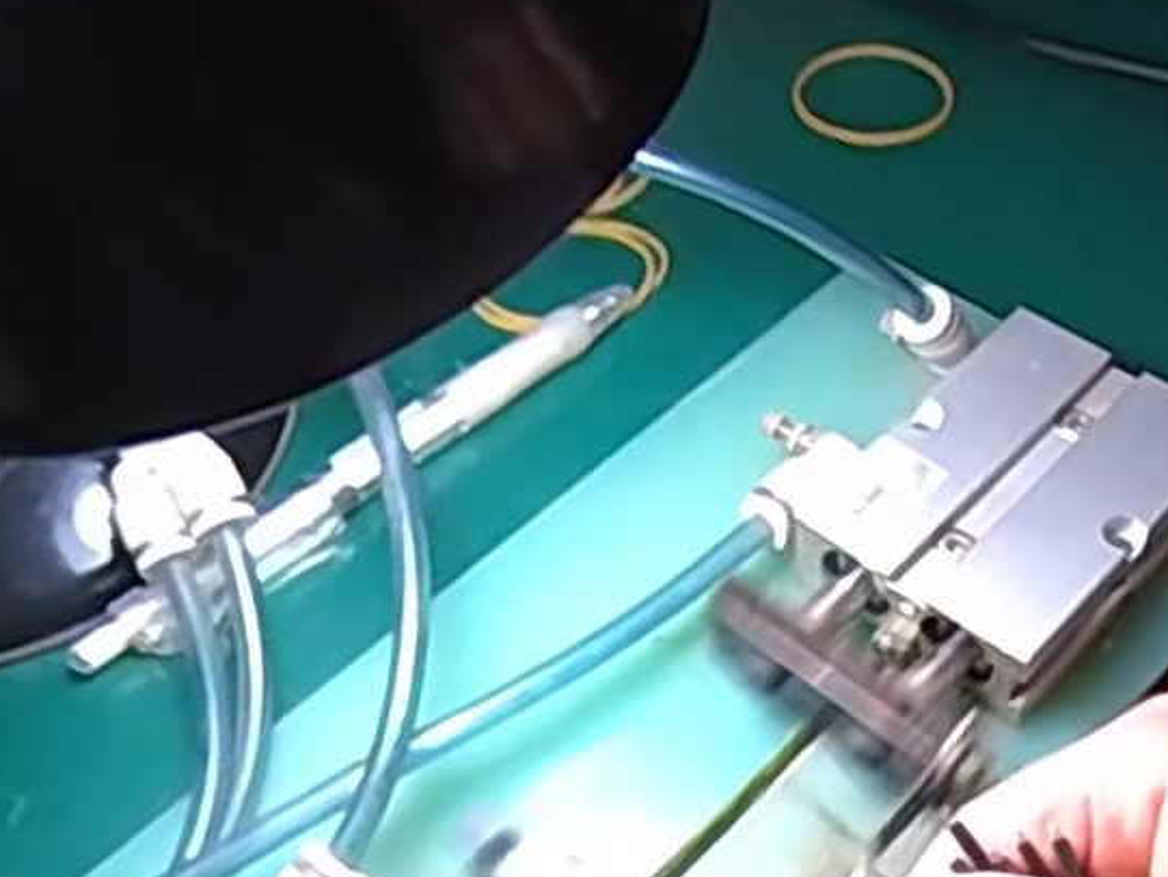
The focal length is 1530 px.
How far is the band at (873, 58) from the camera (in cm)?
42.1
